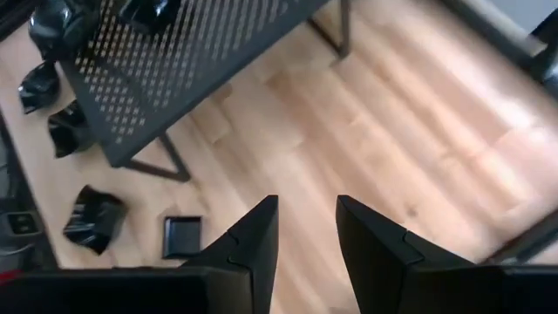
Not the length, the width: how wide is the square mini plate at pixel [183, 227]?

Best guess: 0.054 meters.

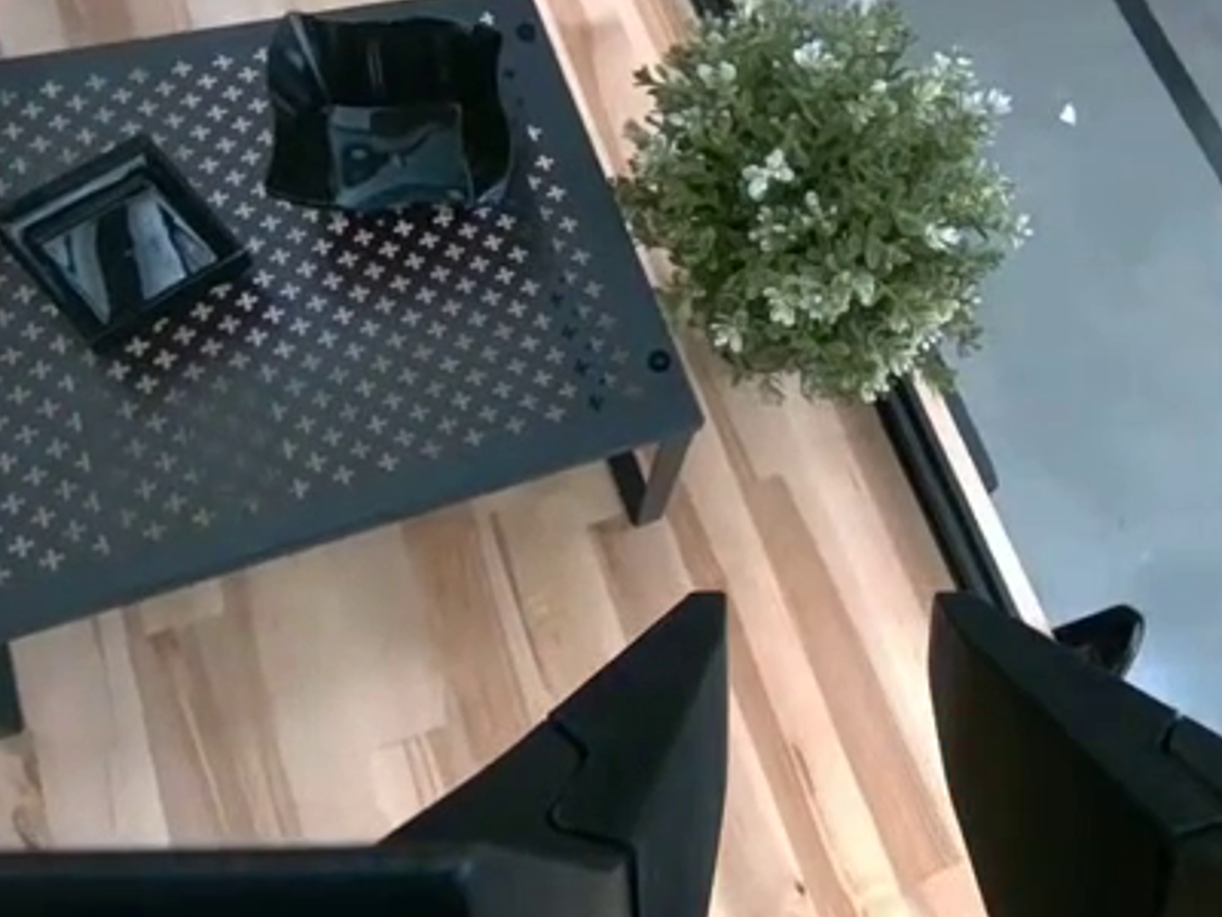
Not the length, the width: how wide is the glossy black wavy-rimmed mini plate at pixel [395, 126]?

Best guess: 0.086 meters.

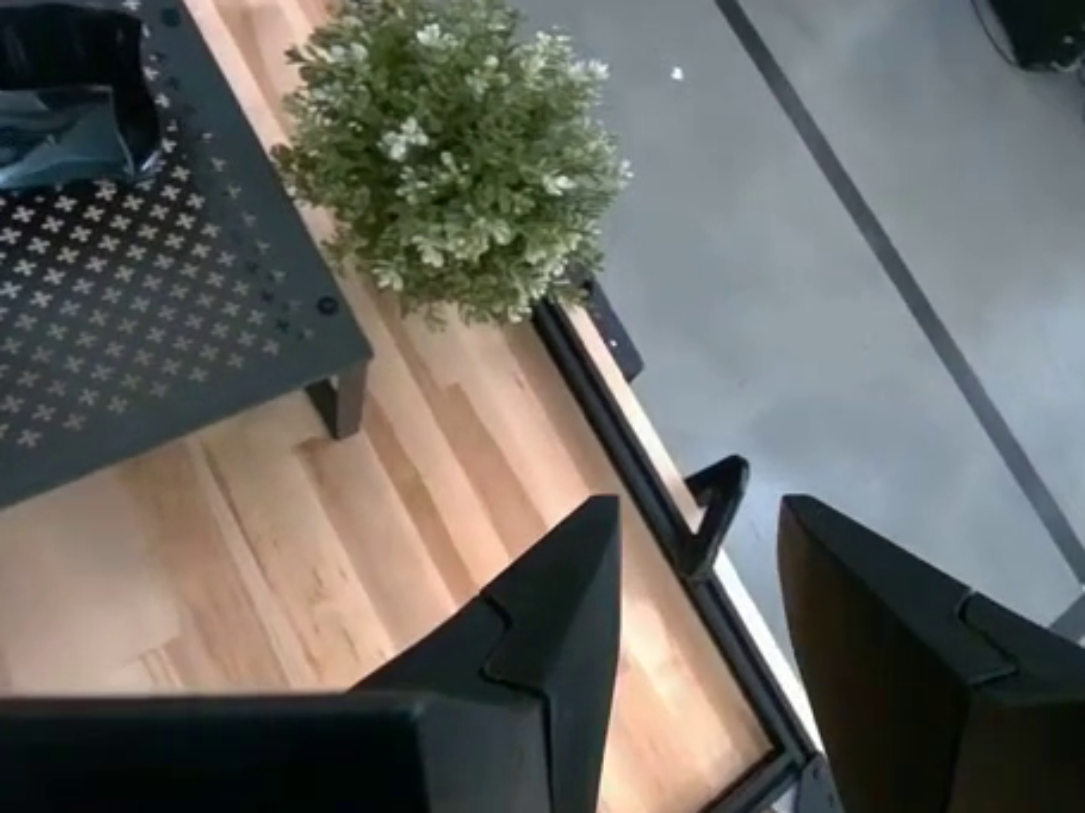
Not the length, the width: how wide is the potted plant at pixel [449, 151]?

Best guess: 0.202 meters.

